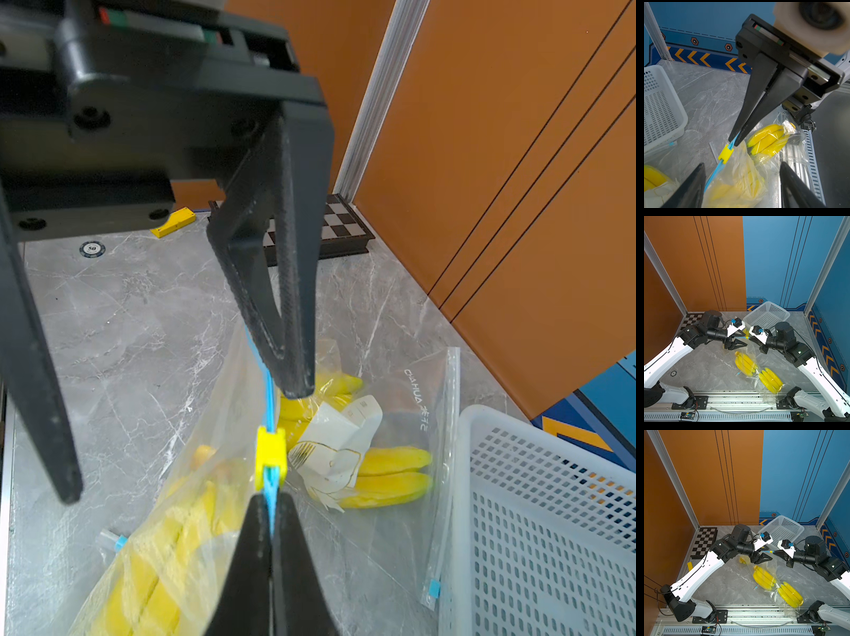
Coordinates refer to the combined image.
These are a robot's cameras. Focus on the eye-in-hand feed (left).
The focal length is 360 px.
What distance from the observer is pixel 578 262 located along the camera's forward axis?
1.820 ft

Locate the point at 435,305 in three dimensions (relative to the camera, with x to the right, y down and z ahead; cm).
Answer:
(23.6, -2.5, 77.6)

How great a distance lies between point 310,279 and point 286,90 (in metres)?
0.049

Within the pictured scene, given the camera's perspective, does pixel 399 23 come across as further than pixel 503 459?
Yes

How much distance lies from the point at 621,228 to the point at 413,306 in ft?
1.003

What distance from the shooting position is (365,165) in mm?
881

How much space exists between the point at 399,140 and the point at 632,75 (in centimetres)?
38.1

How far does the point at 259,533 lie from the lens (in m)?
0.078

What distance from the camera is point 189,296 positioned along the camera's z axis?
56.9cm

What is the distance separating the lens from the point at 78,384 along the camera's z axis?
0.426 meters

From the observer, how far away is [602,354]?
1.815ft

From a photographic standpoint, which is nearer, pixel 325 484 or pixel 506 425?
pixel 325 484

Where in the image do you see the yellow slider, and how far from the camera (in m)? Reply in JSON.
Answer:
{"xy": [271, 454], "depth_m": 0.096}

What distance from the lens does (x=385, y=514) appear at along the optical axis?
0.453 meters

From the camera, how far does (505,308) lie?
656 mm

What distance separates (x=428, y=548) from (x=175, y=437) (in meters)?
0.325

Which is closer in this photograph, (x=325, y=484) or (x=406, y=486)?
(x=325, y=484)

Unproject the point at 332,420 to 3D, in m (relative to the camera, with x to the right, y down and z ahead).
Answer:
(0.011, 0.091, 0.349)
